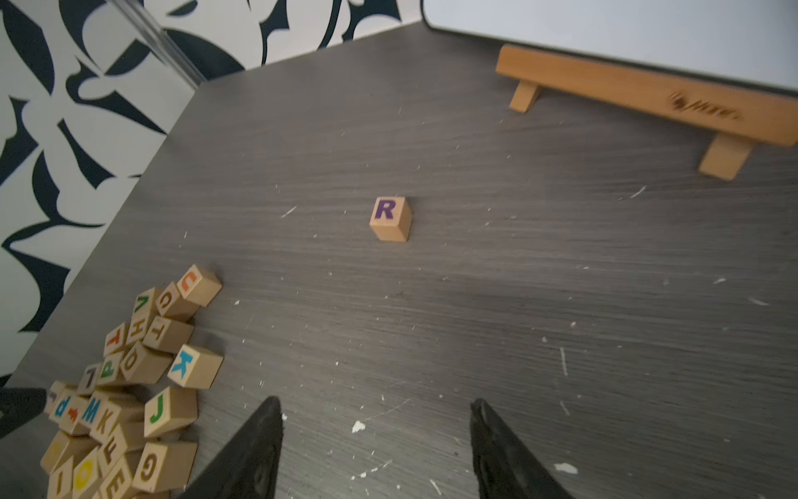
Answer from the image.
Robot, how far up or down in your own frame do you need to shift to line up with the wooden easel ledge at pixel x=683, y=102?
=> up by 8.8 cm
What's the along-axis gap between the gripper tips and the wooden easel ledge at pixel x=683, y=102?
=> 13.8 cm
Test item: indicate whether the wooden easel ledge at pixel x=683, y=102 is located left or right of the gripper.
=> right
